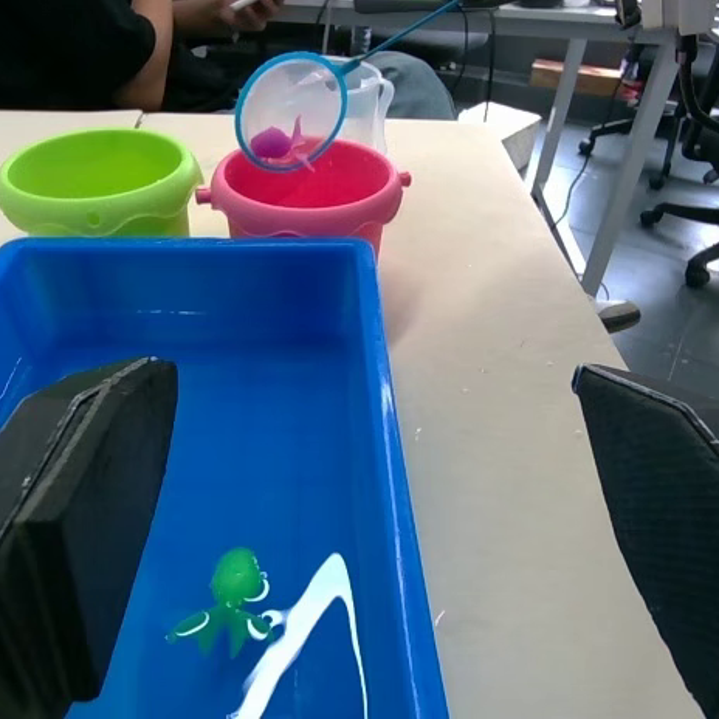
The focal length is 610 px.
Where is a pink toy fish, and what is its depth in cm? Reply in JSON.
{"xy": [271, 144], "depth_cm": 38.7}
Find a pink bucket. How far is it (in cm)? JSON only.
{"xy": [354, 188], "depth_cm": 41.1}
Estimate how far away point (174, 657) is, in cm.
21.5
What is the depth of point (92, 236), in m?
0.347
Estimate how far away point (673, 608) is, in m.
0.072
